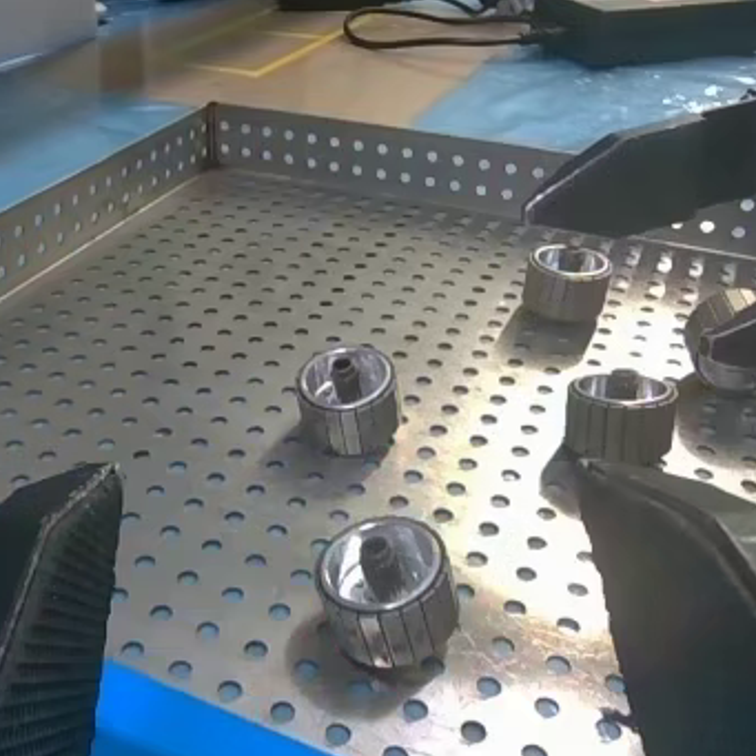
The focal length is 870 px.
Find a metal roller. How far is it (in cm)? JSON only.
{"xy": [621, 409], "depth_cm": 28.6}
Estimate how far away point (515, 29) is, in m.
0.88
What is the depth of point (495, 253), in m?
0.45
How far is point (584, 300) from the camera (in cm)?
37.2
